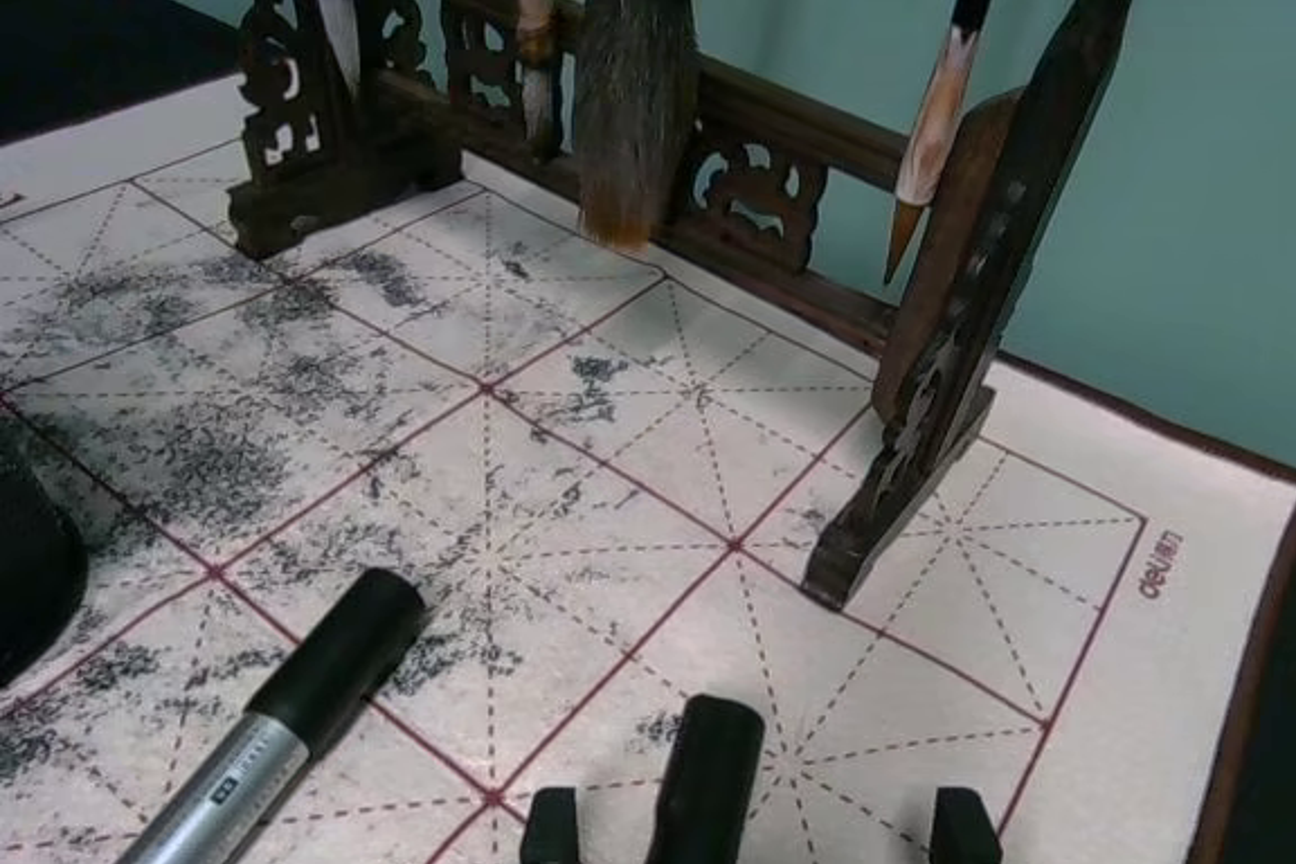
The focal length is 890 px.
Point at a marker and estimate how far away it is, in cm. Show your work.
Pixel: (307, 703)
Opposite edges: (172, 800), (235, 854)
Span in the image = √((235 - 172)² + (854 - 800)²) = 83 px
Real span ≈ 1.7 cm
Distance from the camera = focal length · real span / span in the image = 890 · 1.7 / 83 = 18.2 cm
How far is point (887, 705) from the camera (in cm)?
23.0
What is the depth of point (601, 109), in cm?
22.1
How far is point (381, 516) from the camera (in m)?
0.251
